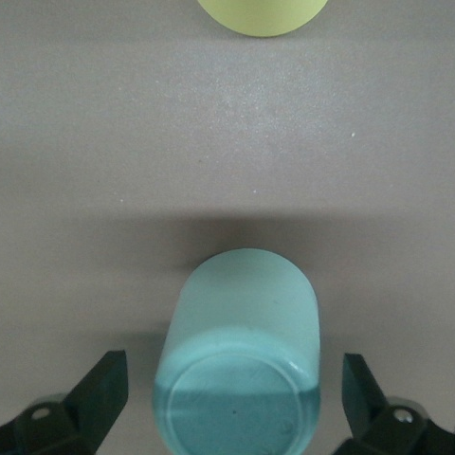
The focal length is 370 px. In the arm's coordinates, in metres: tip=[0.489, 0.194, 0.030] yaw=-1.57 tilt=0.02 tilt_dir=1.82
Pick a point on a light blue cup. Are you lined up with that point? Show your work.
Light blue cup: pixel (241, 366)
Spot straight below the gripper: (238, 362)
Gap right in the picture ≈ 0.005 m
Gap up in the picture ≈ 0.022 m
Picture right, in the arm's axes = (cos(yaw), sin(yaw)) = (cos(-1.57), sin(-1.57)) = (0.001, -1.000)
Picture up, in the arm's axes = (-sin(yaw), cos(yaw)) = (1.000, 0.001)
Move = gap right · picture right + gap up · picture up = 0.005 · (0.001, -1.000) + 0.022 · (1.000, 0.001) = (0.022, -0.005) m
Target = tip + move = (0.489, 0.194) + (0.022, -0.005) = (0.511, 0.189) m
Length of the move = √(0.022² + (-0.005)²) = 0.023 m
Lined up (within 0.02 m)? 0.023 ≥ 0.02, so no
